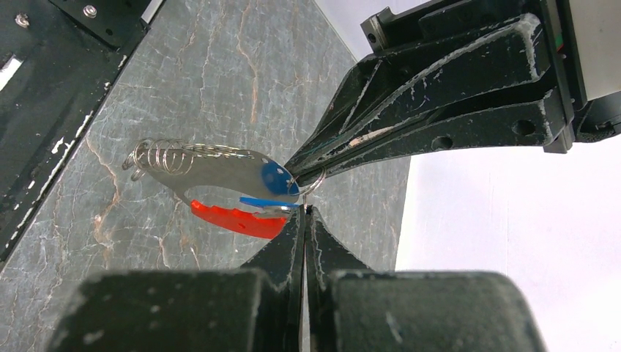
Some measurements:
The actual distance between point (x=471, y=83) and point (x=452, y=235) is close to seven hundred twenty-nine millimetres.
Judging by eye, point (x=471, y=83) is one hundred twenty-four millimetres from the camera.
Point (x=408, y=93) is at a depth of one hundred thirty-seven millimetres.
Given point (x=485, y=254) and point (x=195, y=49), the farther one from the lens is point (x=485, y=254).
Point (x=195, y=49) and point (x=485, y=254) are seven hundred ten millimetres apart.
Of point (x=245, y=163) and point (x=452, y=235), the one farther from the camera is point (x=452, y=235).
From the viewpoint of this photo, point (x=119, y=111) is three hundred sixteen millimetres away.
The vector from point (x=408, y=93) to point (x=119, y=111) has a length of two hundred ninety-six millimetres.
